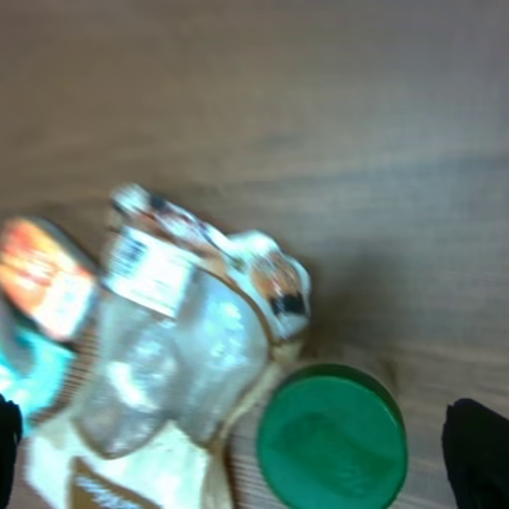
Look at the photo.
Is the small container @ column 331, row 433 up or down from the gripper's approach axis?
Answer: Down.
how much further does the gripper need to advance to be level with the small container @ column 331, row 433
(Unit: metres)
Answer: 0.076 metres.
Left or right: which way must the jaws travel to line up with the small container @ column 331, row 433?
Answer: Right.
